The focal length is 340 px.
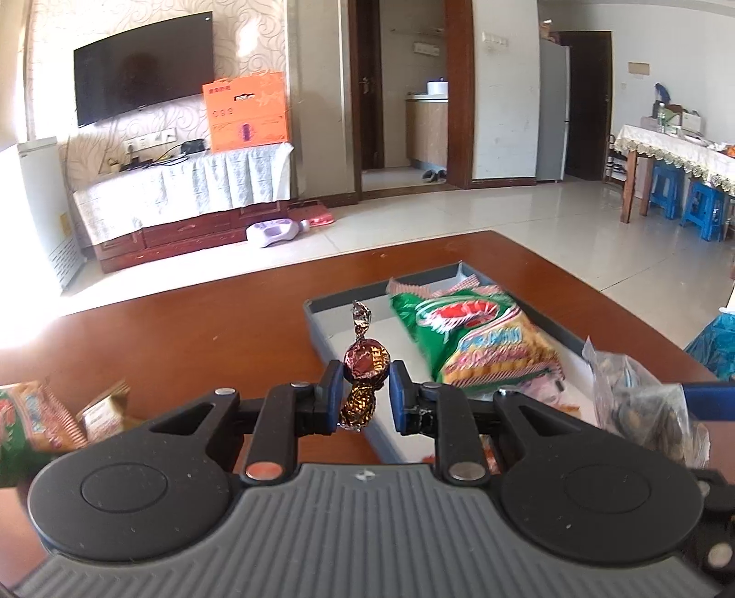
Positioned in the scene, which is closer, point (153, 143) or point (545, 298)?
point (545, 298)

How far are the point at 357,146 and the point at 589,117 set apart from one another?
3147mm

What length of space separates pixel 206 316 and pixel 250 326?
0.061 meters

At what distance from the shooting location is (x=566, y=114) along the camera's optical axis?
8.695ft

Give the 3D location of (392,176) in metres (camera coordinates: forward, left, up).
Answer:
(3.018, -0.239, 1.019)

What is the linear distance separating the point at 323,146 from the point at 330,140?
0.055m

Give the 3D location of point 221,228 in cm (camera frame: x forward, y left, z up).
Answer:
(169.2, 77.5, 31.7)

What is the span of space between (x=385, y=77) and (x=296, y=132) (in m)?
1.765

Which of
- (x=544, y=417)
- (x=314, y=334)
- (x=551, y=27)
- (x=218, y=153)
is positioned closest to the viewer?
(x=544, y=417)

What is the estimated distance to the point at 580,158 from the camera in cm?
336.3

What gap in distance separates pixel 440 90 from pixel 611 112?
2336 millimetres

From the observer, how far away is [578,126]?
3.269 meters

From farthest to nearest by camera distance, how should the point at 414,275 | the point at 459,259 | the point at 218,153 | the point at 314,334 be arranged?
the point at 218,153, the point at 459,259, the point at 414,275, the point at 314,334

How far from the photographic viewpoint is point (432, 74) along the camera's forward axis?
3.181 metres

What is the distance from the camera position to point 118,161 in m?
1.598

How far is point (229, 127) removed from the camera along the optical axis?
1469 millimetres

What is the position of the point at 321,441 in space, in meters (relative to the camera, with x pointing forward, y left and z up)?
(0.212, 0.030, -0.102)

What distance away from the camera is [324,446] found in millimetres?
208

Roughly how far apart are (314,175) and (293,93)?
565 mm

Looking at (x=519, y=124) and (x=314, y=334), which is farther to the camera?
(x=519, y=124)

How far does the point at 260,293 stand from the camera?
384mm

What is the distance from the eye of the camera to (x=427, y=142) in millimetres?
3072
